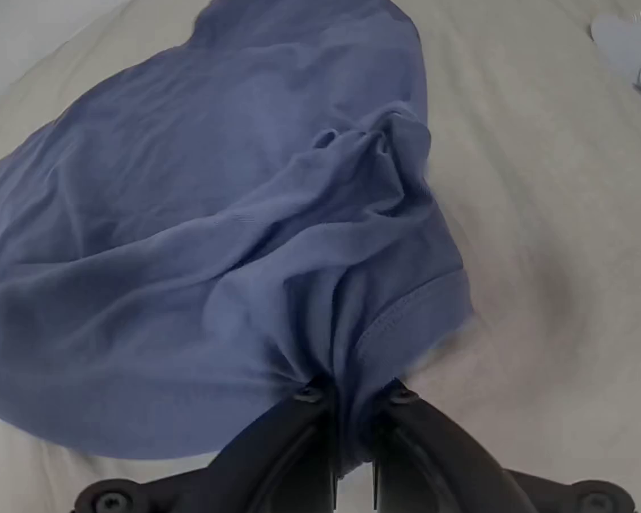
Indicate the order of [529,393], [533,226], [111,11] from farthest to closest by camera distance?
[111,11] → [533,226] → [529,393]

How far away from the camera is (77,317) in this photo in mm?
175

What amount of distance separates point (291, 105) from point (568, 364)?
203 millimetres

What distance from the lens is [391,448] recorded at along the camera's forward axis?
0.242ft

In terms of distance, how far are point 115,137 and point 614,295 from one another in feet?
1.18

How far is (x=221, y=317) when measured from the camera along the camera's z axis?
0.15m

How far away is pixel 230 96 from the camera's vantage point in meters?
0.21

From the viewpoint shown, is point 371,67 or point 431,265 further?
point 371,67

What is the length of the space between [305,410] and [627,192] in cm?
18.4

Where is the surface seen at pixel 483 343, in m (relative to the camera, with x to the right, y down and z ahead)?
(0.065, 0.036, 0.115)

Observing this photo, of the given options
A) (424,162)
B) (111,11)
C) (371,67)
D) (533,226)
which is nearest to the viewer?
(533,226)

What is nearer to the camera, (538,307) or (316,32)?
(538,307)

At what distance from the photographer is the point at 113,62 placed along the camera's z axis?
319 millimetres

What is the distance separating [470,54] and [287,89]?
124 millimetres

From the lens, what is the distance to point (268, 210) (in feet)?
0.52

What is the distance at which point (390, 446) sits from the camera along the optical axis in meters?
0.07

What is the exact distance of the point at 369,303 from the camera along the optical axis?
0.406ft

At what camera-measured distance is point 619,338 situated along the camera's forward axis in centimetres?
9.7

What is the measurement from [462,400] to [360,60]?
19.9cm

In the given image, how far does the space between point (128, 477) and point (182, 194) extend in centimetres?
17.5

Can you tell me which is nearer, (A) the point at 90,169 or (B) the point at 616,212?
(B) the point at 616,212

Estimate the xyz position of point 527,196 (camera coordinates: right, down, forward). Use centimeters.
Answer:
(9.8, -2.8, 13.0)

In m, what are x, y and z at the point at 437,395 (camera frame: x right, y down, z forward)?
(0.045, 0.055, 0.113)
